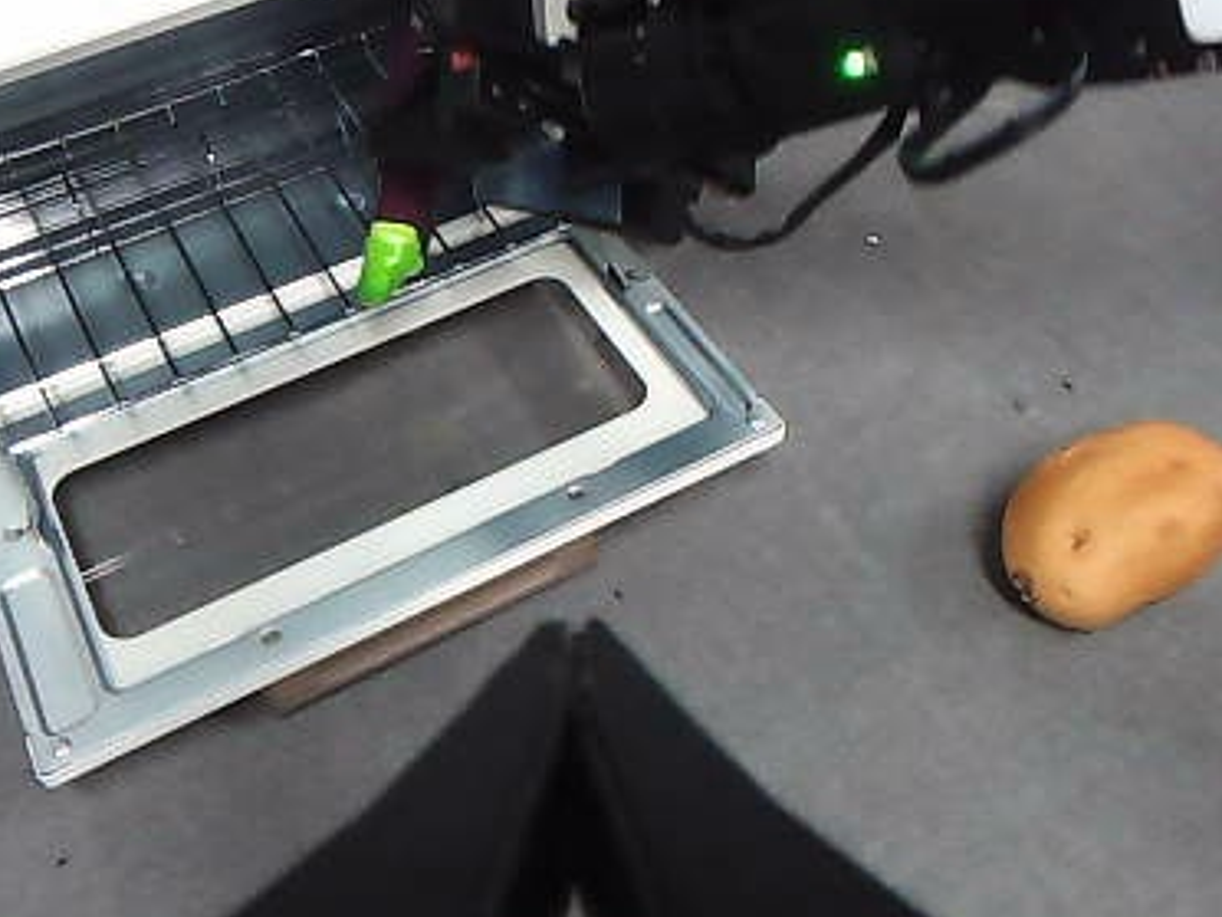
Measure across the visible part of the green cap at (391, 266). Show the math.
Actual span ≈ 3.2 cm
Edges: (385, 301), (400, 220)
Span in the image = √((400 - 385)² + (301 - 220)²) = 82 px
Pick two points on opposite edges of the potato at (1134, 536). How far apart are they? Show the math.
Actual span ≈ 6.1 cm
Edges: (1085, 437), (1164, 596)
Span in the image = √((1164 - 1085)² + (596 - 437)²) = 178 px
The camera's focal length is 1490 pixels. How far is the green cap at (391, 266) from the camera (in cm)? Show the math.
Depth = focal length × actual span / span in the image = 1490 × 3.2 / 82 = 58.1 cm
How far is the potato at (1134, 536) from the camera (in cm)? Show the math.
Depth = focal length × actual span / span in the image = 1490 × 6.1 / 178 = 51.1 cm
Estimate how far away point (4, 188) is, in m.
0.68
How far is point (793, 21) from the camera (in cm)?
46.0
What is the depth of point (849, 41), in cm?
45.3
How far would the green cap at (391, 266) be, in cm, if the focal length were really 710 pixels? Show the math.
Depth = focal length × actual span / span in the image = 710 × 3.2 / 82 = 27.7 cm
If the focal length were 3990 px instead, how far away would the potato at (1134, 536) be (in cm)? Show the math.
Depth = focal length × actual span / span in the image = 3990 × 6.1 / 178 = 136.7 cm
